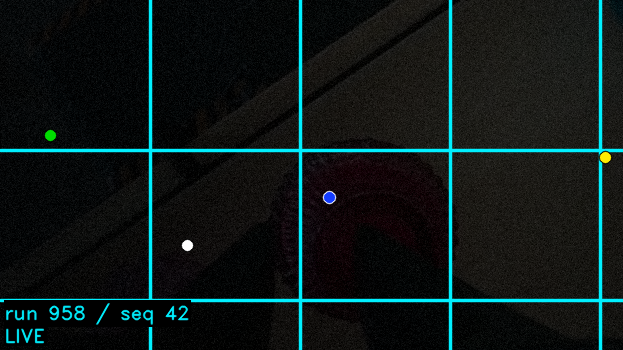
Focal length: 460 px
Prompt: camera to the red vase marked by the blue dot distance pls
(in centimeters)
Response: 11.0 cm

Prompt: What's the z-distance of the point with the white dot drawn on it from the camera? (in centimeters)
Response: 23.3 cm

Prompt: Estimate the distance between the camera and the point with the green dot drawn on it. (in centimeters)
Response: 124.1 cm

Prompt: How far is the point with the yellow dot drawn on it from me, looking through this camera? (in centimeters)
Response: 22.9 cm

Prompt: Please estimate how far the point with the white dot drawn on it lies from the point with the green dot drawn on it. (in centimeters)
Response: 121.9 cm

